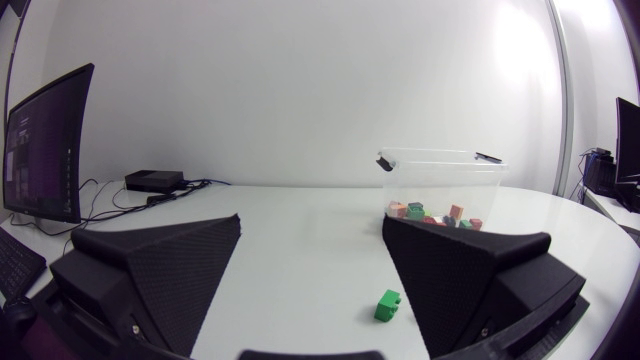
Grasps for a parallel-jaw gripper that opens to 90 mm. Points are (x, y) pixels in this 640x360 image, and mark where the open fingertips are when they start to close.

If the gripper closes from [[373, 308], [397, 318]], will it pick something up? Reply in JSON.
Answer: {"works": true}

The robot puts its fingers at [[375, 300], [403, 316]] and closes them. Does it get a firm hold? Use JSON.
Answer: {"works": true}

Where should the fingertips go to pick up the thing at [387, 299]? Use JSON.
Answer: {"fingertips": [[372, 305], [402, 315]]}

